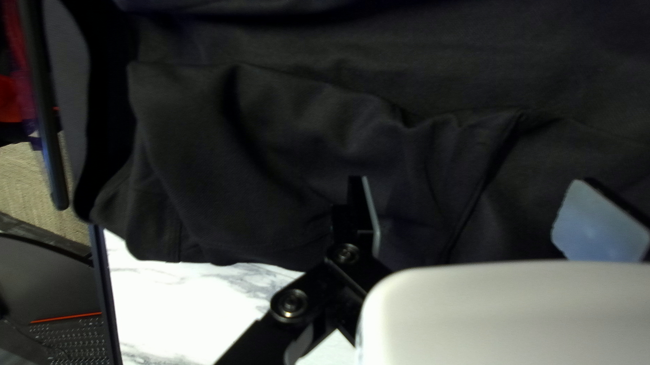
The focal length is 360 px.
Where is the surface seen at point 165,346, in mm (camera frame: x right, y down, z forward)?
(-144, 156, 341)

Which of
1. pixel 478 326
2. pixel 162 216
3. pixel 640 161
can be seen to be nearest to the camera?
pixel 478 326

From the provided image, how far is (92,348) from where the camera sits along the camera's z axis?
2.360 feet

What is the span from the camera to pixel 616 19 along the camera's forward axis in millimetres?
145

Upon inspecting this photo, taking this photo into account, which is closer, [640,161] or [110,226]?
[640,161]

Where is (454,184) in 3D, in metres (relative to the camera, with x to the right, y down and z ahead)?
(0.065, 0.001, 0.169)

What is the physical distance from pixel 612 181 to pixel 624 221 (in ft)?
0.186

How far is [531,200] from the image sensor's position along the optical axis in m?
0.170

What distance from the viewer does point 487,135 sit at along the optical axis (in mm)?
157

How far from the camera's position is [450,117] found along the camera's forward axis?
0.163 metres

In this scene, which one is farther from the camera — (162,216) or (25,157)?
(25,157)

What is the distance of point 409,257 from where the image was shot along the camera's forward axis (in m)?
0.191

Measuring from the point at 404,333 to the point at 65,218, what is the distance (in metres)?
1.865

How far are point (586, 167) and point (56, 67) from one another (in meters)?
0.284

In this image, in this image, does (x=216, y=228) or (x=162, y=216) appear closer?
(x=216, y=228)

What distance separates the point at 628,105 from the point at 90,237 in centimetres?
38.0

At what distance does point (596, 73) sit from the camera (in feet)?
0.494

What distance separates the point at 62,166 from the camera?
0.895 feet

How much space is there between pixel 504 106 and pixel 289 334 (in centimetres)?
13.9

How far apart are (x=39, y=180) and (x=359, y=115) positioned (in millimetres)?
1789

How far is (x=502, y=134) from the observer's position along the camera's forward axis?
0.512ft

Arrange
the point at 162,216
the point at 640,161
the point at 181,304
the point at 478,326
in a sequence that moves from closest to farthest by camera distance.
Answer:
the point at 478,326, the point at 640,161, the point at 162,216, the point at 181,304

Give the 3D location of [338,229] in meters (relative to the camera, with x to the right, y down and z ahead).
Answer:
(0.007, 0.016, 0.121)
